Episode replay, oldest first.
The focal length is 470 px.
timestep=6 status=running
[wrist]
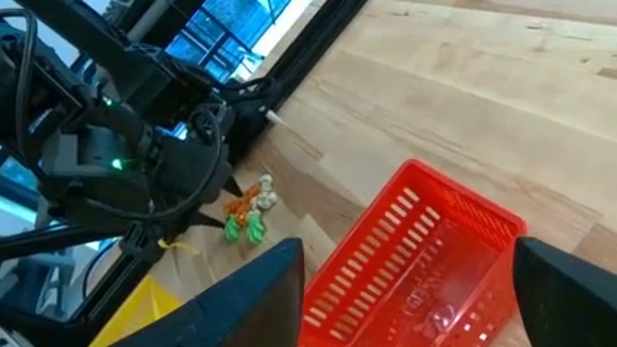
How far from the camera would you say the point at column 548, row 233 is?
Its depth is about 27.5 cm.
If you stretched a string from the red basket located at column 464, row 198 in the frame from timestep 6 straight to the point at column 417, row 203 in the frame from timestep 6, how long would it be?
About 5.4 cm, straight-line.
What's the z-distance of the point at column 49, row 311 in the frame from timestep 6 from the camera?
68.5 cm or so.
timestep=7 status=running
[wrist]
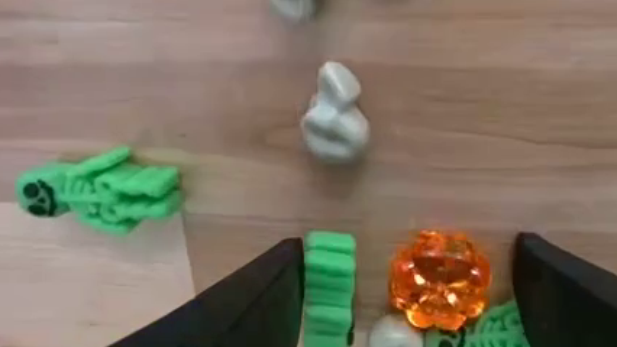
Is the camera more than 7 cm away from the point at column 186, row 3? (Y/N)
Y
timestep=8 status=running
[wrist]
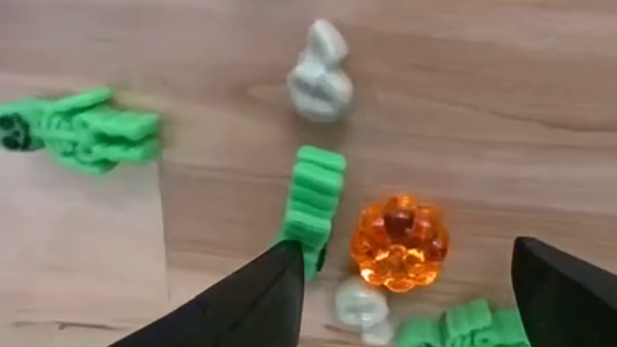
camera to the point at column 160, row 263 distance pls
The point at column 160, row 263 sits about 13.1 cm away.
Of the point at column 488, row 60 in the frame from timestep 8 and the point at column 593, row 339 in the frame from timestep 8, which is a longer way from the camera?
The point at column 488, row 60 in the frame from timestep 8 is further.
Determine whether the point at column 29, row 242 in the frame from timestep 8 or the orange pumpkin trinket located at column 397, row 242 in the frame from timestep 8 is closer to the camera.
Going with the orange pumpkin trinket located at column 397, row 242 in the frame from timestep 8.
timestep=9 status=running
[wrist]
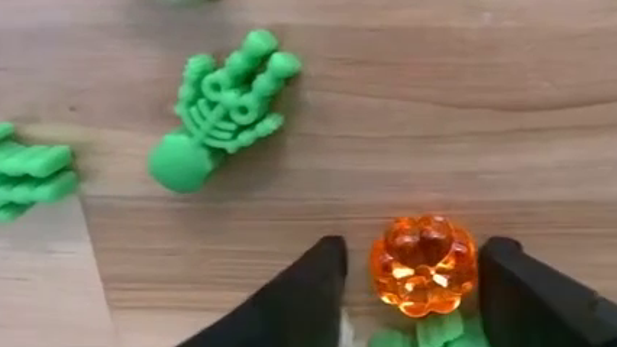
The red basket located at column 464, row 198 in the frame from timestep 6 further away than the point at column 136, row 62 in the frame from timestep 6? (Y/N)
N
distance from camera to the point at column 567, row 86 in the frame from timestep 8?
Maybe 9.1 cm.
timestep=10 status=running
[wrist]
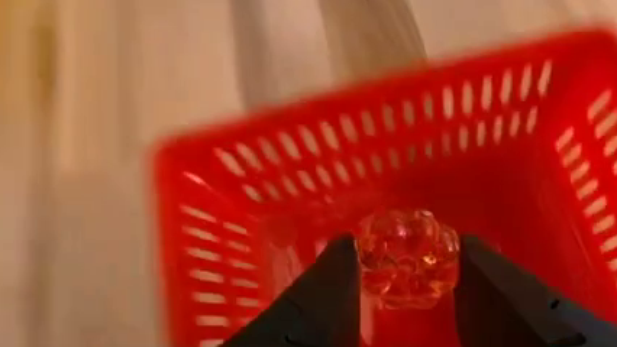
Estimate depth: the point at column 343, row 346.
The camera is 6.8 cm from the point at column 343, row 346.
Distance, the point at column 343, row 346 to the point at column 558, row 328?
Roughly 3.0 cm.
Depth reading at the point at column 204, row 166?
Its depth is about 15.7 cm.
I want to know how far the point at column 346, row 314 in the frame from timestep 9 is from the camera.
The point at column 346, row 314 in the frame from timestep 9 sits about 11.2 cm away.
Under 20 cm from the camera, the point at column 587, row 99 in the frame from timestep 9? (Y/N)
Y
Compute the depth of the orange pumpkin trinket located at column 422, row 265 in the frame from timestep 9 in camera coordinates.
9.5 cm.
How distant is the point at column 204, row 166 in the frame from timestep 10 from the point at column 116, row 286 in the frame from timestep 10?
Best guess: 7.3 cm.
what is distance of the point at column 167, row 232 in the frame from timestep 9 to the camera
Approximately 10.9 cm.
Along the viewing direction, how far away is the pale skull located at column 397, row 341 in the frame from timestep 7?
About 11.1 cm from the camera.
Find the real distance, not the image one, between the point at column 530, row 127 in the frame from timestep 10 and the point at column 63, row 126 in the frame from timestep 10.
I get 20.3 cm.
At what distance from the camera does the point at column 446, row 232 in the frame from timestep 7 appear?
Estimated at 10.3 cm.
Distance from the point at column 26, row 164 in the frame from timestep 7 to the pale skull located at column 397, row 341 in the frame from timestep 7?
It's about 9.9 cm.
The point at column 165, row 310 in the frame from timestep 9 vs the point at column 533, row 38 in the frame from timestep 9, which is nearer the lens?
The point at column 533, row 38 in the frame from timestep 9 is closer.
